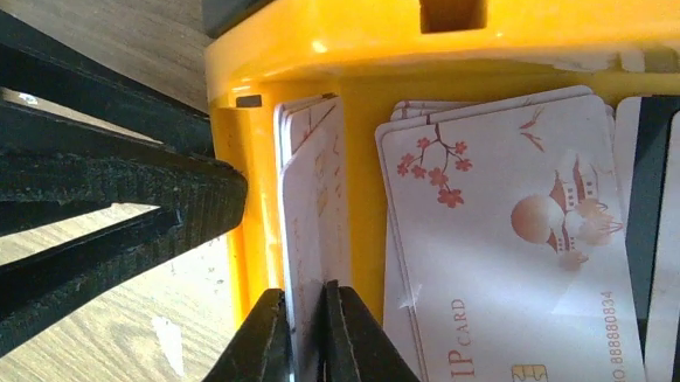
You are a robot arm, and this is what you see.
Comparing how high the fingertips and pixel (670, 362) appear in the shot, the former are higher.
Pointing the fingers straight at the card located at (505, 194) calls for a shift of 5.1 cm right and 1.0 cm up.
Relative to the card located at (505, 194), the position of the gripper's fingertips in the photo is lower.
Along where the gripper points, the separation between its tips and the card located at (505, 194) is 3.0 cm.
